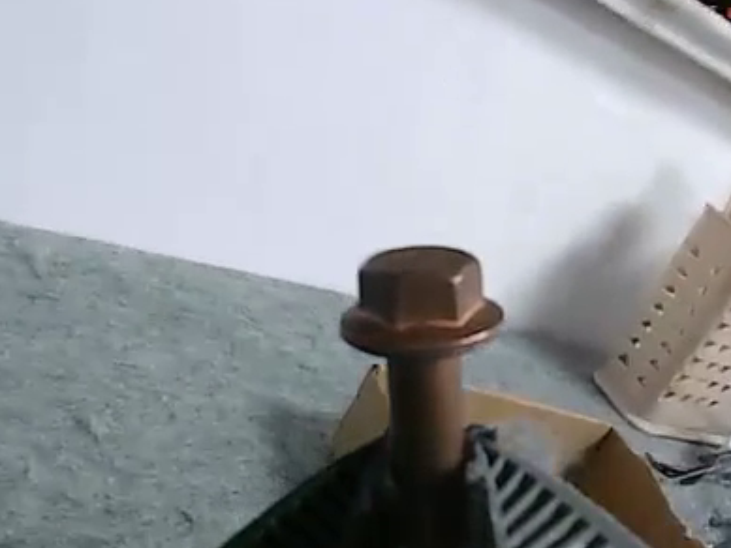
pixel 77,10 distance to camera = 42.1 cm
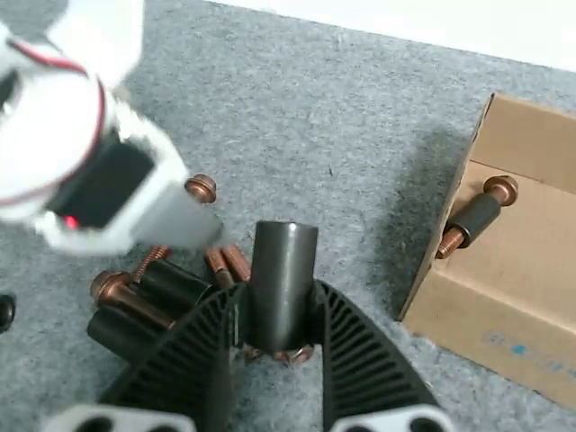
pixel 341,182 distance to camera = 25.9 cm
